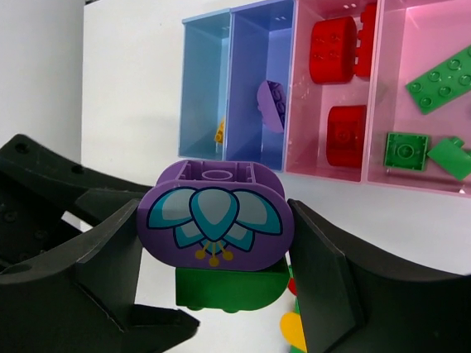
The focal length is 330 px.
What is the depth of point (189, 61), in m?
0.403
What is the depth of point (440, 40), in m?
0.284
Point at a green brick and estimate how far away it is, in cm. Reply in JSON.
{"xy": [456, 76], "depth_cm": 27.0}
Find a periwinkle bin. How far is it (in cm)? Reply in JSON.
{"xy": [262, 26], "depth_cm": 37.6}
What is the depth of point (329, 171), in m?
0.320
